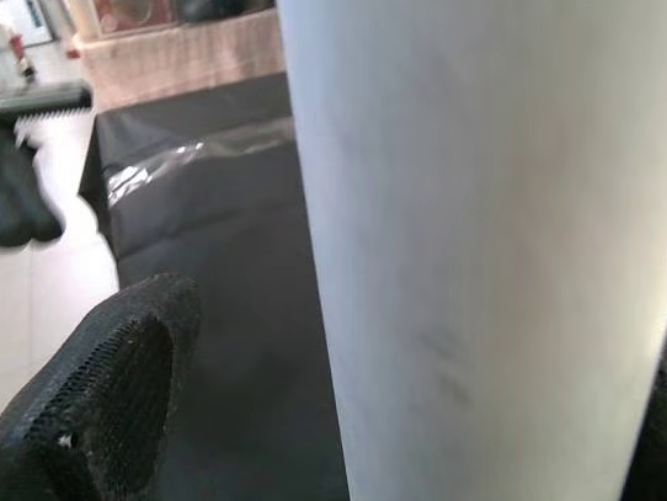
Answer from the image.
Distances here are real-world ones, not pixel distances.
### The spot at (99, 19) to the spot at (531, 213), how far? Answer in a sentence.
The distance of the spot at (99, 19) from the spot at (531, 213) is about 105.4 cm.

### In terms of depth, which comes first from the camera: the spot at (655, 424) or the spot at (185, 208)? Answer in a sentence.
Measured from the camera, the closer of the spot at (655, 424) and the spot at (185, 208) is the spot at (655, 424).

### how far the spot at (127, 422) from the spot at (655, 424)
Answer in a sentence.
The straight-line distance between the spot at (127, 422) and the spot at (655, 424) is 6.8 cm.

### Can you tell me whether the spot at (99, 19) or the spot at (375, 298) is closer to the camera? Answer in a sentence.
Of the spot at (375, 298) and the spot at (99, 19), the one nearer the lens is the spot at (375, 298).

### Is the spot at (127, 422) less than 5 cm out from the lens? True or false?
false

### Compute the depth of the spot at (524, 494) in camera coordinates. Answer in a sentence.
The camera is separated from the spot at (524, 494) by 6.5 cm.

